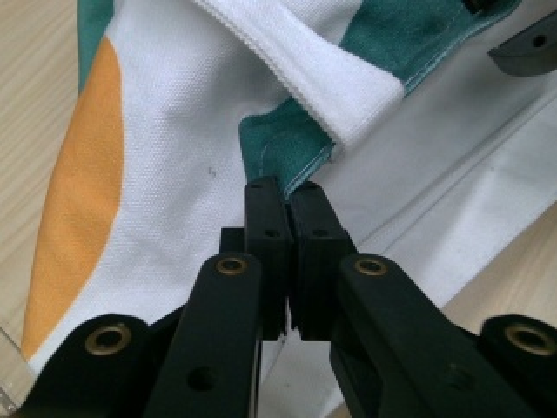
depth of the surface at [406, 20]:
13.3 centimeters
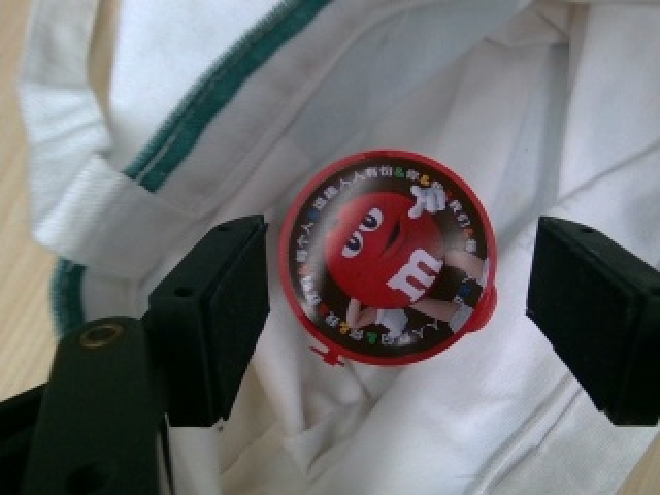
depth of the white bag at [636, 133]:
18.3 centimeters
